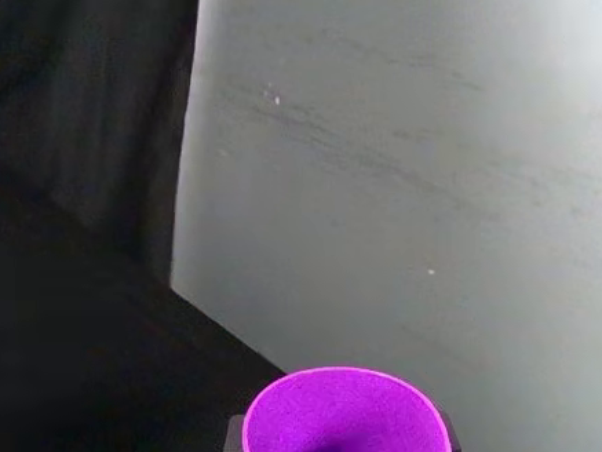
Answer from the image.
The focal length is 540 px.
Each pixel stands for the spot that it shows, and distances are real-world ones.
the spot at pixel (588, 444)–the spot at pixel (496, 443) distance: 109 mm
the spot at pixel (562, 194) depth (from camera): 600 mm
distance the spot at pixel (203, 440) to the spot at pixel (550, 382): 439 mm
